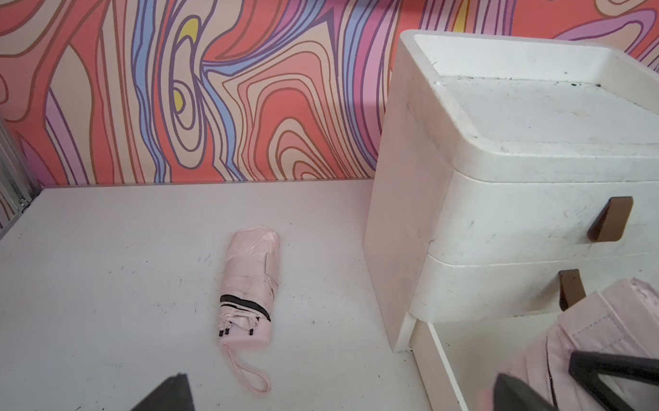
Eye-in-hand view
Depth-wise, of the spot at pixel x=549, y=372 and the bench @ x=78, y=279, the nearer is the spot at pixel x=549, y=372.
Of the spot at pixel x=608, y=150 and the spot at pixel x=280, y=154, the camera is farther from the spot at pixel x=280, y=154.
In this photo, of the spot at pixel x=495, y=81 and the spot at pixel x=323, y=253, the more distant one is the spot at pixel x=323, y=253.
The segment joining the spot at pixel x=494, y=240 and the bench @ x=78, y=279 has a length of 0.482 meters.
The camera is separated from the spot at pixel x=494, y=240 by 0.241 meters.
